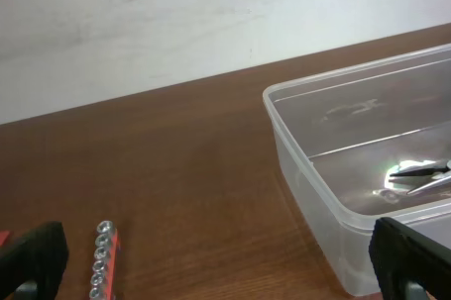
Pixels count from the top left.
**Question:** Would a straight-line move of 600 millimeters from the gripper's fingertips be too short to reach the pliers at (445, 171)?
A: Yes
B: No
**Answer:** B: No

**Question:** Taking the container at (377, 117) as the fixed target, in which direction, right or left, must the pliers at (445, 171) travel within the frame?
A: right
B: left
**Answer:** B: left

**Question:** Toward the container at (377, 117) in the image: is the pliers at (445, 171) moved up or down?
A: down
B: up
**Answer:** B: up

